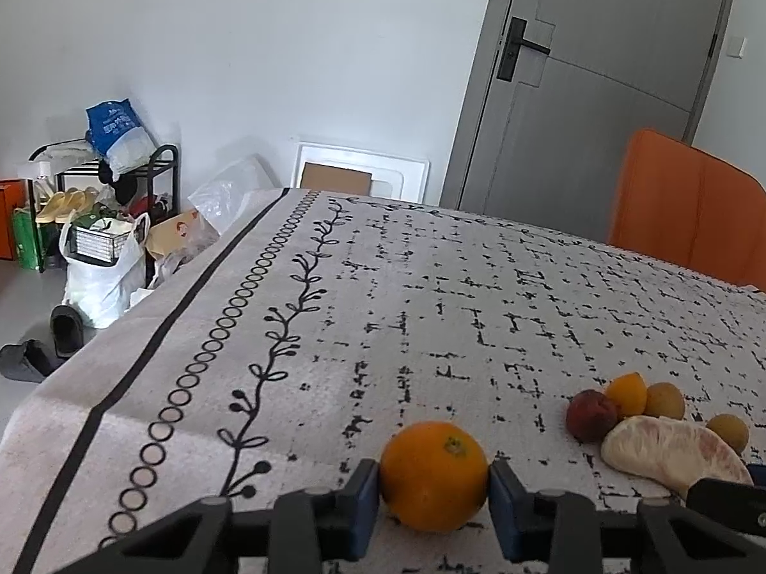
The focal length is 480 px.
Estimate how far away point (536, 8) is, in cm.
126.0
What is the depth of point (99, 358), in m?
0.193
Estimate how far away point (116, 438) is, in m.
0.154
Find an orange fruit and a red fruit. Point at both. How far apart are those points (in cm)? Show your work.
Orange fruit: pixel (432, 463), depth: about 13.9 cm
Red fruit: pixel (592, 415), depth: about 21.7 cm
Gap in the image plane: about 7.5 cm
Depth gap = 21.7 - 13.9 = 7.8 cm
Total distance = sqrt(gap in the image plane^2 + depth gap^2) = sqrt(7.5^2 + 7.8^2) = 10.8 cm
